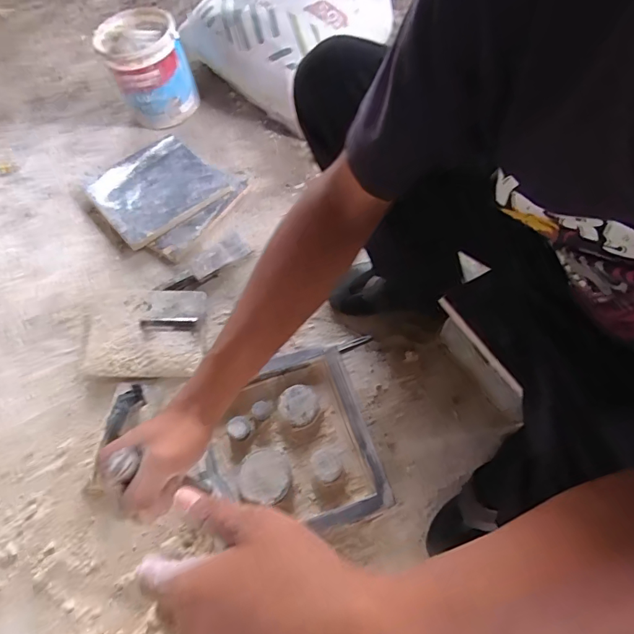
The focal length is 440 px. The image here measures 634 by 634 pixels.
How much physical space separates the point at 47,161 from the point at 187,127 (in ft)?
1.12

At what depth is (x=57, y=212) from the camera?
0.97m

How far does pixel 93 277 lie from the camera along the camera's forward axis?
88.5cm

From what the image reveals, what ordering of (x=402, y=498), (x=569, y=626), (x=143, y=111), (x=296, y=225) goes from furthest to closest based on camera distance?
(x=143, y=111)
(x=402, y=498)
(x=296, y=225)
(x=569, y=626)

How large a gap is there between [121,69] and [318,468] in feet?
3.00

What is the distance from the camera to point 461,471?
0.70 meters

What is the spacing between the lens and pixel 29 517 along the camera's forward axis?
694mm

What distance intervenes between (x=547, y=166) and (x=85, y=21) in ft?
5.27

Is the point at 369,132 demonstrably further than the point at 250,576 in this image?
Yes

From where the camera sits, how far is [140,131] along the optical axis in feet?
3.49

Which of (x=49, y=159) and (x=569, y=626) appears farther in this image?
(x=49, y=159)

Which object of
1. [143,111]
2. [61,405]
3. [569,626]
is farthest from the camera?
[143,111]

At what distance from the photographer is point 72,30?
1309mm

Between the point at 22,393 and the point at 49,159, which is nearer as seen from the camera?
the point at 22,393

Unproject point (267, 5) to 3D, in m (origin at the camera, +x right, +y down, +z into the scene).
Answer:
(-0.108, -0.685, 0.968)

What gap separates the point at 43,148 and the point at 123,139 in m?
0.20

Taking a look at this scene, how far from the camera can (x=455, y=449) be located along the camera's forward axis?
715 mm

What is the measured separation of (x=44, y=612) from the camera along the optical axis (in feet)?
2.10

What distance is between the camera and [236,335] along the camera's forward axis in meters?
0.39

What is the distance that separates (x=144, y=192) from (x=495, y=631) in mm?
980

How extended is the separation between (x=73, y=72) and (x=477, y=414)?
52.64 inches

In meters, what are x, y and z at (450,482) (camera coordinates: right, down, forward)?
(0.210, 0.261, 0.692)

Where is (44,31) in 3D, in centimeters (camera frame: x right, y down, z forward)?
(-81.4, -85.1, 131.3)
